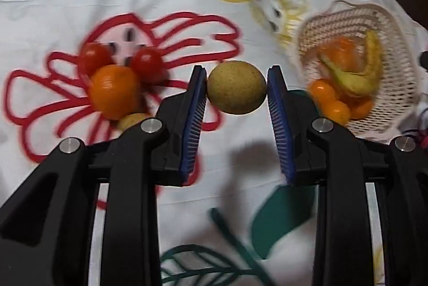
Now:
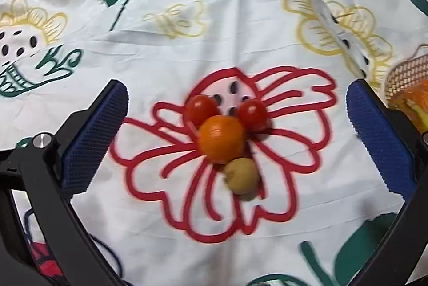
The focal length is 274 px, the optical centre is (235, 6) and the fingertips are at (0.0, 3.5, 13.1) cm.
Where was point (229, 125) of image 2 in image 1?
[123, 76]
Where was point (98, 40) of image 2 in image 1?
out of view
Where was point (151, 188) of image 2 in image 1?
[47, 149]
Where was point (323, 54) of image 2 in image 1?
[227, 0]
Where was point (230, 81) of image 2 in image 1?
[126, 28]
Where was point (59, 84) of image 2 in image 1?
out of view
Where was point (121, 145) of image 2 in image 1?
[15, 101]
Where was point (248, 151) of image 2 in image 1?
[144, 105]
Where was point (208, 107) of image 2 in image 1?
[102, 56]
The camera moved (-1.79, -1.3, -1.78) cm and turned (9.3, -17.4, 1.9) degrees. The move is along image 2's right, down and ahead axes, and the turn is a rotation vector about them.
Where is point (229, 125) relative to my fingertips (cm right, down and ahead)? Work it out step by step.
Same point in image 1: (123, 76)
Lens distortion: too large to triangulate
Estimated depth ≈ 19.8 cm
Right of the camera ≈ -0.4 cm
Down from the camera ≈ 9.2 cm
From the fingertips = (right, down, depth) - fingertips = (-0.4, 9.2, 19.8) - (0.0, 3.5, 13.1) = (-0.4, 5.7, 6.7) cm
Between the fingers? no
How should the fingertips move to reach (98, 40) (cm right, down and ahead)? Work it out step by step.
Same point in image 1: out of view, so can't triangulate
Estimated depth ≈ 27.8 cm
Right of the camera ≈ -15.4 cm
Down from the camera ≈ 3.8 cm
From the fingertips = (right, down, depth) - fingertips = (-15.4, 3.8, 27.8) - (0.0, 3.5, 13.1) = (-15.4, 0.3, 14.7) cm
Between the fingers? no
